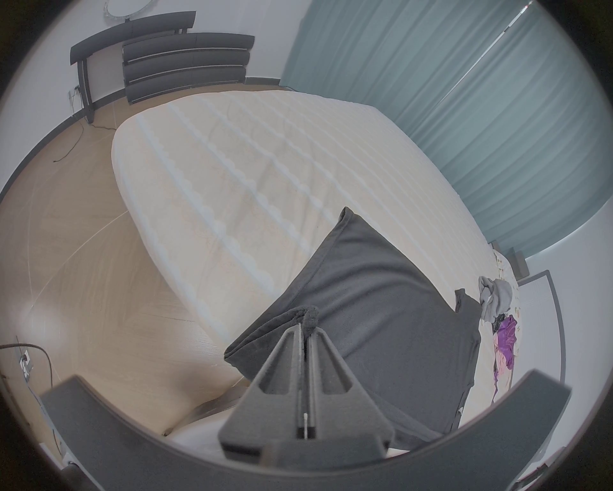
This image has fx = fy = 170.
The distance from the camera to pixel x=178, y=136 comes out to 219 millimeters.
As far as I can tell, pixel x=364, y=119 is 632 millimeters from the camera.
The straight-line distance between pixel x=175, y=198 and pixel x=384, y=376 is 383 millimeters.
The 3D distance between pixel x=325, y=312 and pixel x=392, y=143 comes to 792 millimeters.
Looking through the camera, pixel x=384, y=376 is about 184 millimeters away.
The range offset of pixel x=392, y=143 beyond pixel x=175, y=198 is 444 millimeters.
Pixel x=325, y=312 sits 195 millimeters from the camera.
